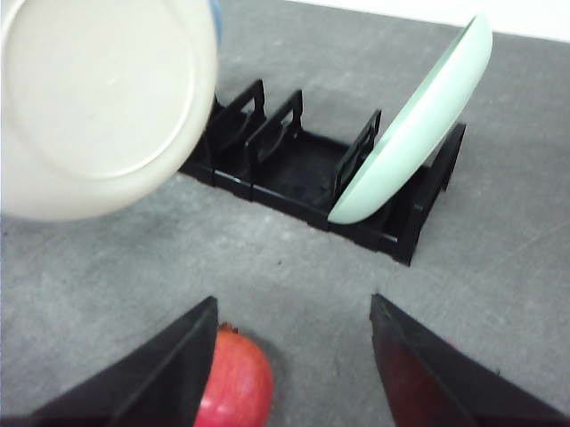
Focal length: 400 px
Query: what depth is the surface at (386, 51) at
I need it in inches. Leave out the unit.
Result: 24.4
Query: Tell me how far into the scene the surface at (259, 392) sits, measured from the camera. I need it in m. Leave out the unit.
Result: 0.253
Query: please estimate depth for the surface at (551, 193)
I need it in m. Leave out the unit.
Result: 0.411
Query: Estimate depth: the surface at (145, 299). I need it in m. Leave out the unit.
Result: 0.363
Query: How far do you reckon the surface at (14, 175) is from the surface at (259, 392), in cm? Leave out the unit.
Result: 18.8
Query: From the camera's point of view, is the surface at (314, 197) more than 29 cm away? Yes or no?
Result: yes
